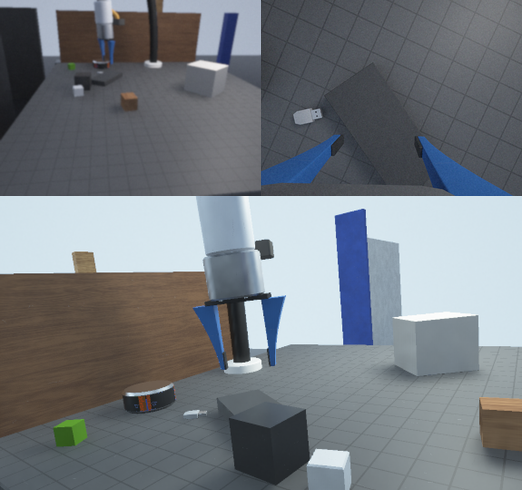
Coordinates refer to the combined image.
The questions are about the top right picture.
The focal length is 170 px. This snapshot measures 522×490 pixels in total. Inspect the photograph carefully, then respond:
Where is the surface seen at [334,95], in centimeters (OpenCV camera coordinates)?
(-6.7, -0.4, 19.4)

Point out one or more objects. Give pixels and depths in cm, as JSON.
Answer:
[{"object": "plug", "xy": [307, 115], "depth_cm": 20.7}]

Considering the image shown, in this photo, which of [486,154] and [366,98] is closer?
[366,98]

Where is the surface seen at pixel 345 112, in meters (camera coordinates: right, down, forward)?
(-0.054, 0.016, 0.195)

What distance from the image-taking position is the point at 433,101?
0.714 ft

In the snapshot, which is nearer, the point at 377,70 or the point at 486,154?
the point at 377,70

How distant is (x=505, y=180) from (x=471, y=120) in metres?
0.094

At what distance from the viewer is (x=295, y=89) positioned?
0.698 feet

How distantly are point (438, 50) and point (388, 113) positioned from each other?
4.09 inches

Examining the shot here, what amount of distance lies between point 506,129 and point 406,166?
14.3 centimetres

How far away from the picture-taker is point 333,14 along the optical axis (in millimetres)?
210

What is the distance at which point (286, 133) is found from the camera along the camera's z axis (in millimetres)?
215

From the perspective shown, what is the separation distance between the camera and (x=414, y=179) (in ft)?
0.657

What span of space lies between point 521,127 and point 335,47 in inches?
10.46

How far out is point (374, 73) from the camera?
0.194 m

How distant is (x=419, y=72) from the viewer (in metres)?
0.216

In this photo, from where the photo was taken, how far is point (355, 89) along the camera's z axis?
194mm
